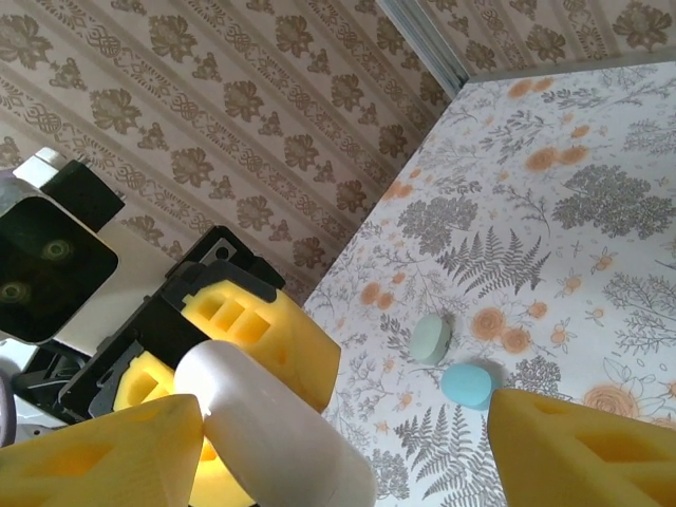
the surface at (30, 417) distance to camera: 270 mm.
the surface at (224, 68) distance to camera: 669 mm.
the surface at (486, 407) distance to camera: 406 mm.
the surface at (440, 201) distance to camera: 645 mm.
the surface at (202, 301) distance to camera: 149 mm.
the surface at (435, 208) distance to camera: 646 mm.
